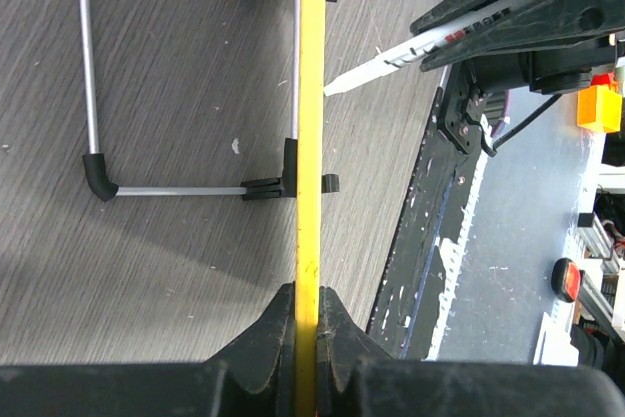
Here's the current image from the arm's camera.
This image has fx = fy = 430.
**Question:** How distant is the yellow strip from the gripper fingertips? Roughly is fine.
**Answer:** 7cm.

**Question:** Which way must you shift to be aligned with the white marker: left or right?
**Answer:** Right.

**Question:** How far is it, along the gripper's heading, from the fingertips to the white marker? Roughly is fine.
**Answer:** 12cm.

